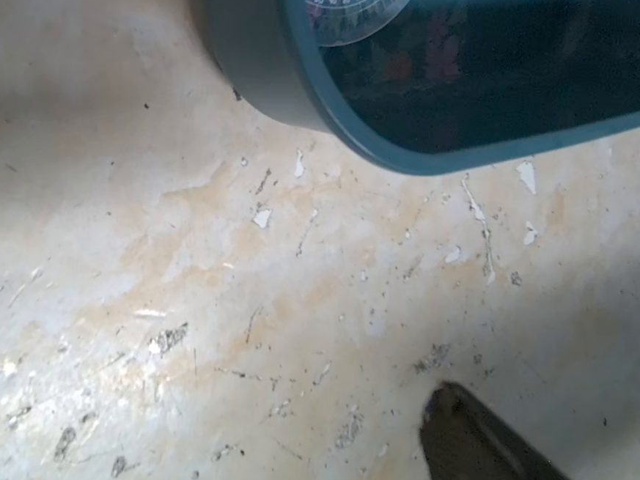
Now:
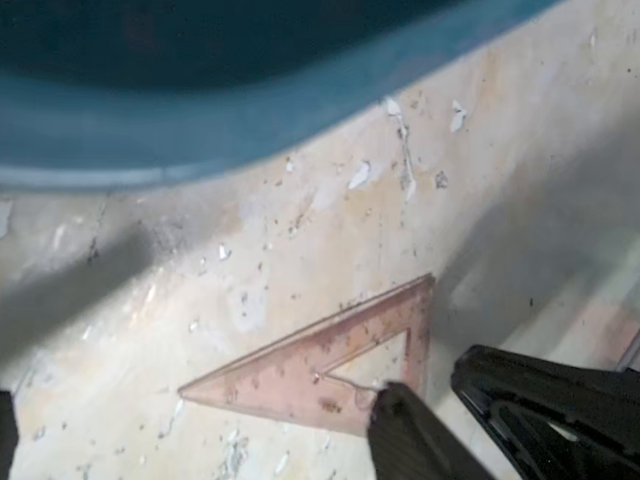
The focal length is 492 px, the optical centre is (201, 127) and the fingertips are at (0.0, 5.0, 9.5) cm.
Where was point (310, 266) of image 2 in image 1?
[414, 307]
